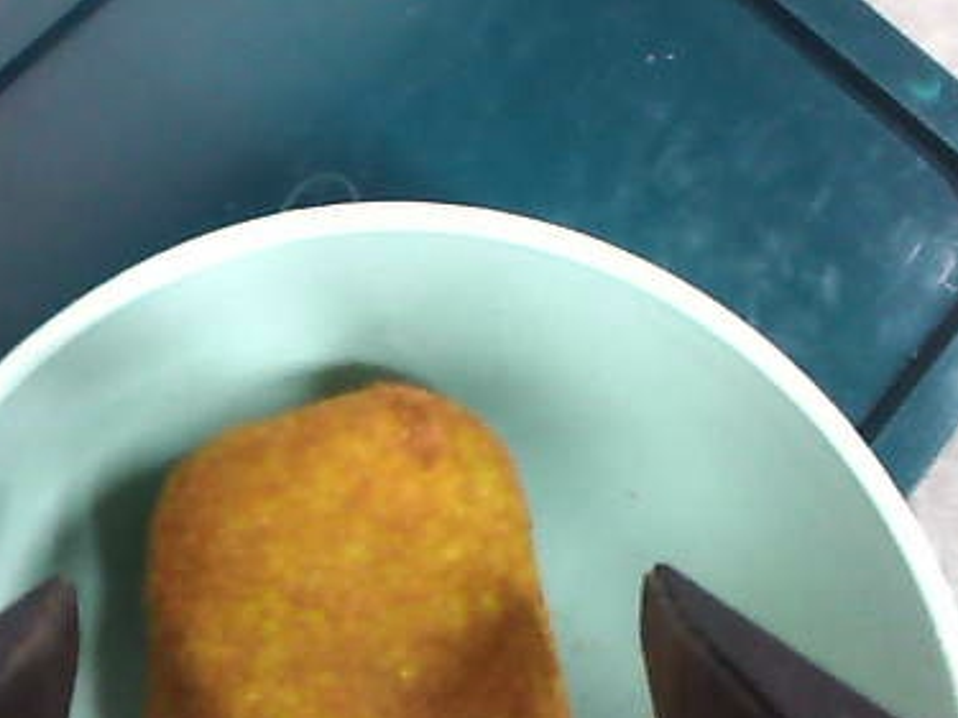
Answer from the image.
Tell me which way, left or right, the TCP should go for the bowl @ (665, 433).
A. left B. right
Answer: B
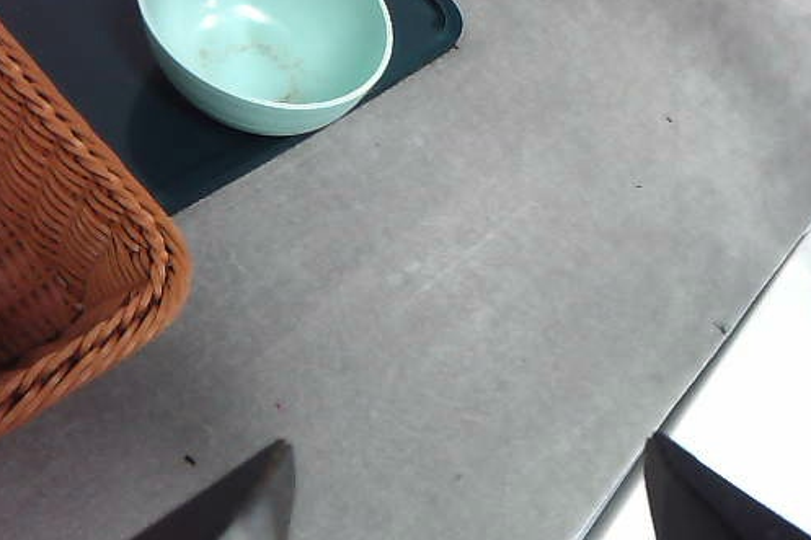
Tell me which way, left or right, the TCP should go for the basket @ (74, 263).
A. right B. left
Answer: B
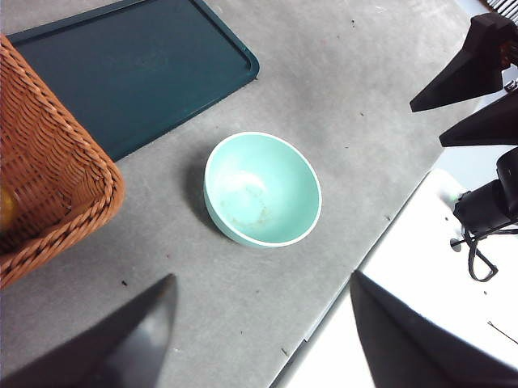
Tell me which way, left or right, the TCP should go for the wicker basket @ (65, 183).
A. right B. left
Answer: B
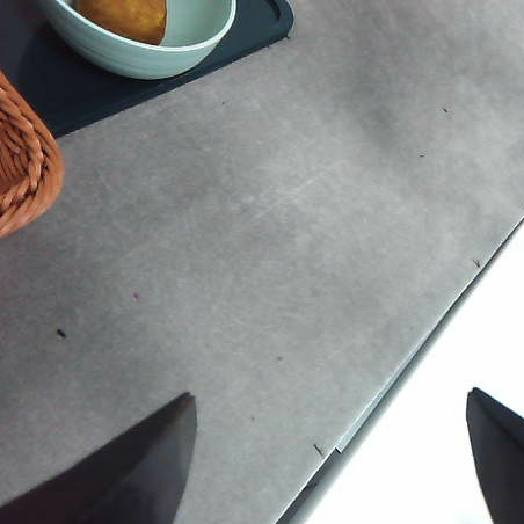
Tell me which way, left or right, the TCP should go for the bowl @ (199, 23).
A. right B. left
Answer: B
